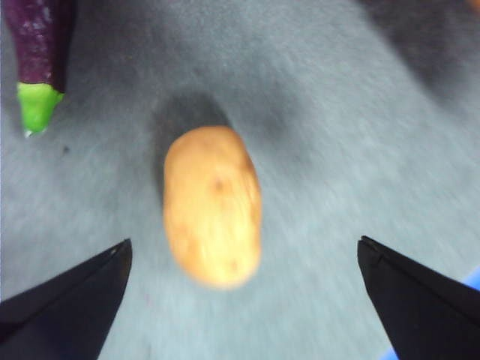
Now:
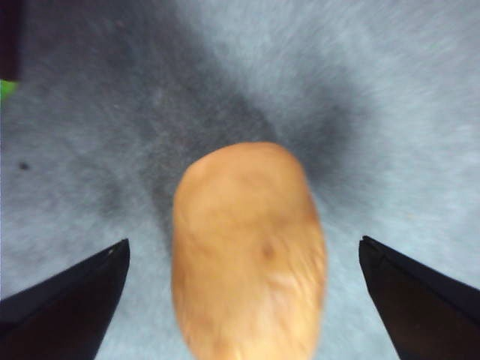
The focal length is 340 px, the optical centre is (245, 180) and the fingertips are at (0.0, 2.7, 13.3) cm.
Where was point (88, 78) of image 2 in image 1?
[110, 92]
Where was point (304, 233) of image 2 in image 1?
[242, 175]
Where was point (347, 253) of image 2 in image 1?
[285, 208]
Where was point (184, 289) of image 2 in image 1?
[170, 209]
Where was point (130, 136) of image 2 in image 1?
[137, 129]
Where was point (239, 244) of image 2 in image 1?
[201, 180]
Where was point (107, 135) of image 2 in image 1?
[122, 128]
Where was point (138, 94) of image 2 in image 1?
[142, 102]
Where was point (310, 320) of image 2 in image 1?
[246, 228]
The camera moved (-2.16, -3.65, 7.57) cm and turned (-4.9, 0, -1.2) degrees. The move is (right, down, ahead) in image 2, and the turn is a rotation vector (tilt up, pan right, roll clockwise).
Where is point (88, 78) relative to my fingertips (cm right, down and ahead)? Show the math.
Match in image 1: (110, 92)
Lens distortion: small
Corrected for the turn = (110, 92) rotated by (4.9, 0, 1.2) degrees = (109, 57)
Parallax in x = 109 - 88 = 21 px
Pixels from centre = 109 - 245 = -136 px
Depth = (focal length · move right - pixels from centre · move ahead) / parallax = (340 · (-2.16) - (-136) · 7.57) / 21 = (-734.4 - (-1029.52)) / 21 = 295.12 / 21 = 14.1 cm
Right of the camera = (x - centre x) · depth / focal length = (88 - 245) · 14.1 / 340 = -6.5 cm
Down from the camera = (y - centre y) · depth / focal length = (78 - 180) · 14.1 / 340 = -4.2 cm
Offset = (right, down, depth) - fingertips = (-6.5, -4.2, 14.1) - (0.0, 2.7, 13.3) = (-6.5, -6.9, 0.8) cm
Between the fingers? no
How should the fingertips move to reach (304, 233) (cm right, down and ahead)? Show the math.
Match in image 1: (242, 175)
Lens distortion: small
Corrected for the turn = (242, 175) rotated by (4.9, 0, 1.2) degrees = (242, 146)
Parallax in y = 146 - 233 = -87 px
Pixels from centre = 146 - 180 = -34 px
Depth = (focal length · move down - pixels from centre · move ahead) / parallax = (340 · (-3.65) - (-34) · 7.57) / (-87) = (-1241 - (-257.38)) / (-87) = -983.62 / (-87) = 11.3 cm
Right of the camera = (x - centre x) · depth / focal length = (304 - 245) · 11.3 / 340 = 2.0 cm
Down from the camera = (y - centre y) · depth / focal length = (233 - 180) · 11.3 / 340 = 1.8 cm
Offset = (right, down, depth) - fingertips = (2.0, 1.8, 11.3) - (0.0, 2.7, 13.3) = (2.0, -0.9, -2.0) cm
Between the fingers? maybe
